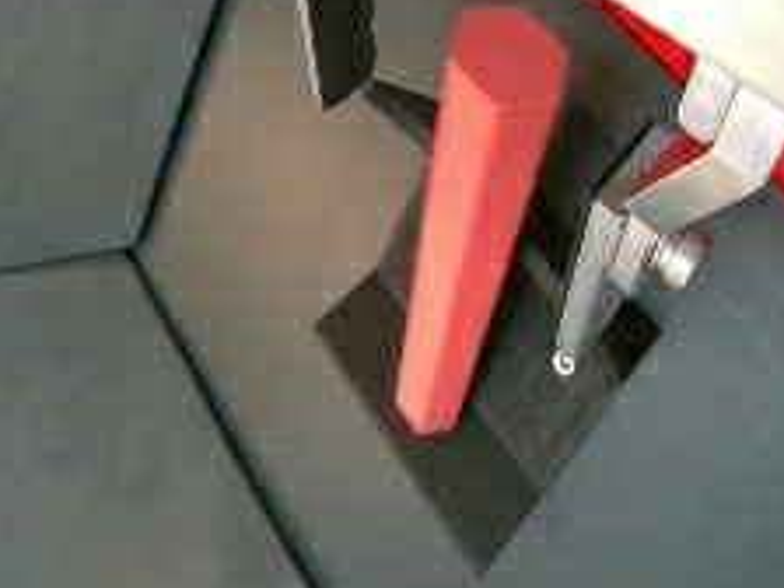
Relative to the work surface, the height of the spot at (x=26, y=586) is 9.9 cm.
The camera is 24.1 cm above the work surface.
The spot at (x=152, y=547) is 5.3 cm above the work surface.
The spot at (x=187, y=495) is 3.2 cm above the work surface.
